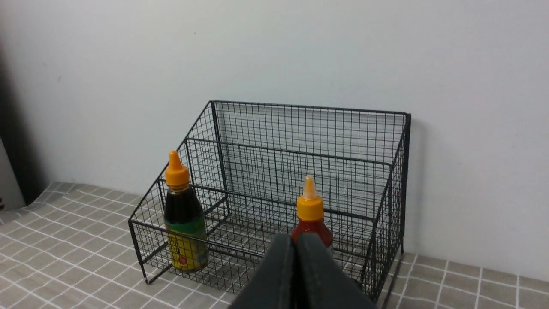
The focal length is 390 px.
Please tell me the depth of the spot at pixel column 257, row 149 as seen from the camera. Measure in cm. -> 72.3 cm.
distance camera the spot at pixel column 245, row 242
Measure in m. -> 0.725 m.
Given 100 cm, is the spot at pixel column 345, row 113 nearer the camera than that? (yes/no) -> Yes.
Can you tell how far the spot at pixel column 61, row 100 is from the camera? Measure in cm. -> 93.9 cm.
